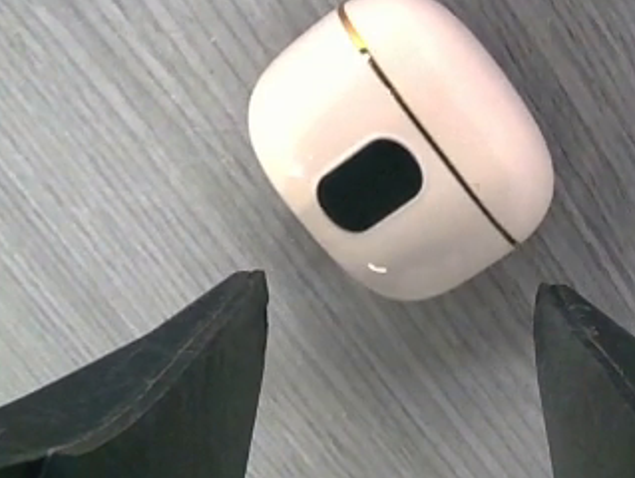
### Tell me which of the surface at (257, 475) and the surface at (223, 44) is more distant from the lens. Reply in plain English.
The more distant is the surface at (257, 475).

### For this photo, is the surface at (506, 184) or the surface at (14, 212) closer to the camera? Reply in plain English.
The surface at (506, 184) sits closer.

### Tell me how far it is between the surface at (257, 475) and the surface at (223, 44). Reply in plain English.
9.8 centimeters

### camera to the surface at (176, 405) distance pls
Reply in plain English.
Looks like 9.7 centimeters.

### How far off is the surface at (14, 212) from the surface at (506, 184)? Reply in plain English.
10.4 centimeters

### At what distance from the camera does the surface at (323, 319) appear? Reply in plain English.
Estimated at 16.8 centimeters.

